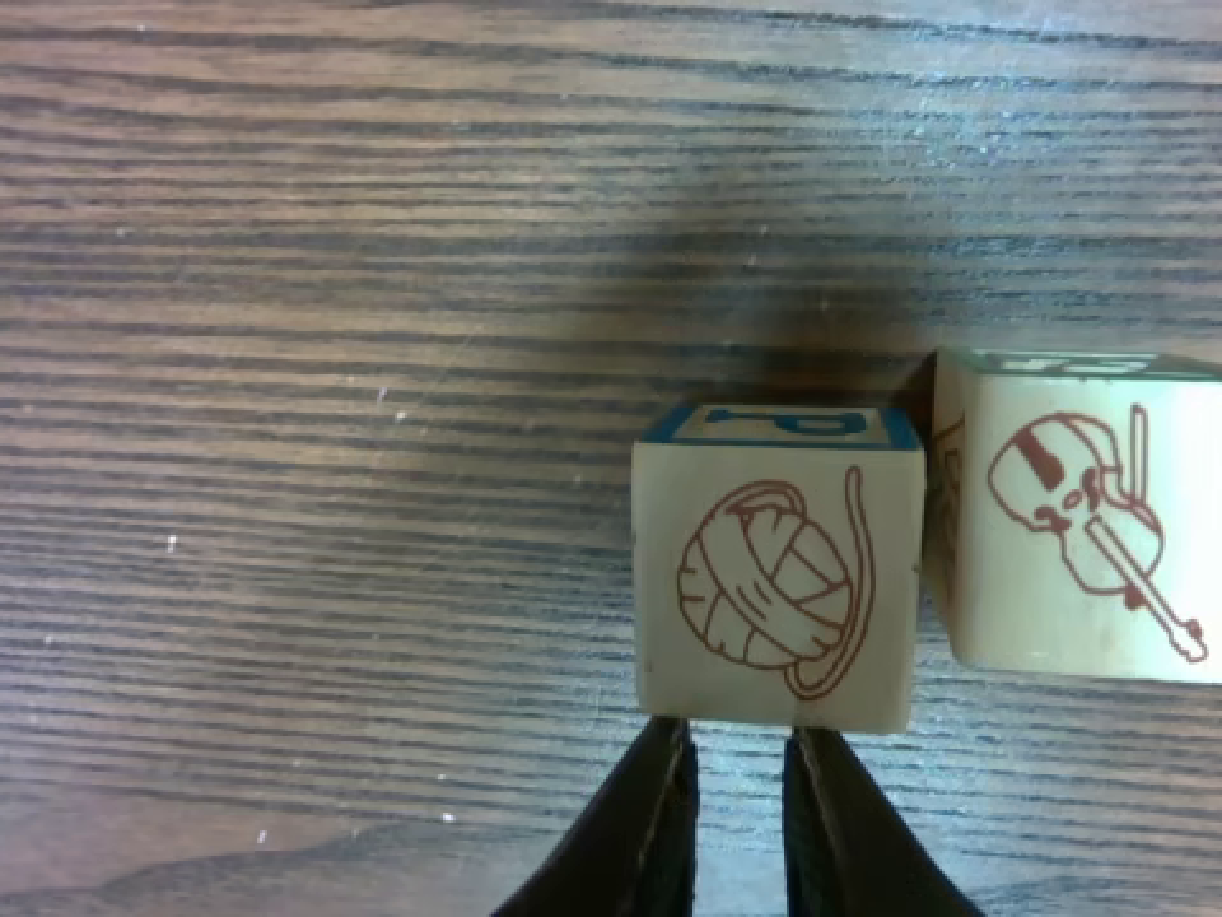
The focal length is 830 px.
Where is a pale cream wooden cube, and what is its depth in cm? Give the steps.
Position in the image: (775, 487)
Opposite edges: (635, 564), (918, 570)
Apparent span = sqrt((918 - 635)**2 + (570 - 564)**2) = 283 px
True span ~ 2.8 cm
Distance = focal length * true span / apparent span = 830 * 2.8 / 283 = 8.2 cm
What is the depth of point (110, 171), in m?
0.113
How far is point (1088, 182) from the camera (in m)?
0.101
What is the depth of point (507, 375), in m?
0.113
